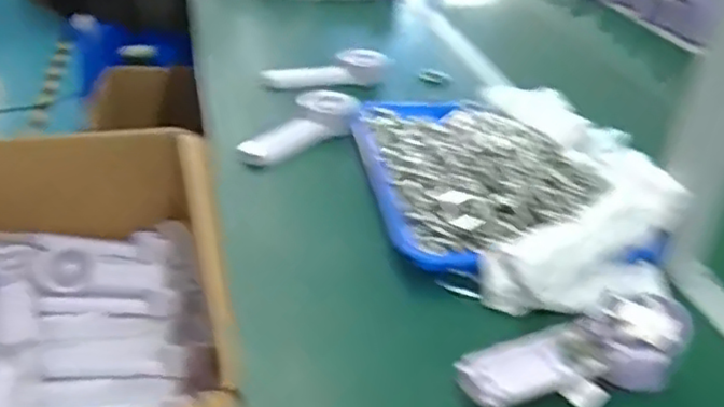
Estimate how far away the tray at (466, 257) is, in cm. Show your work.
Opposite edges: (377, 101), (631, 260)
True span ≈ 31.9 cm
Apparent span = sqrt((631 - 377)^2 + (260 - 101)^2) = 300 px
Focal length ≈ 730 px
Distance from the camera = focal length * true span / apparent span = 730 * 31.9 / 300 = 77.6 cm
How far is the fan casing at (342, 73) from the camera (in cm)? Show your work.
Opposite edges: (260, 72), (388, 67)
True span ≈ 18.7 cm
Apparent span = sqrt((388 - 260)^2 + (72 - 67)^2) = 128 px
Distance from the camera = focal length * true span / apparent span = 730 * 18.7 / 128 = 106.6 cm
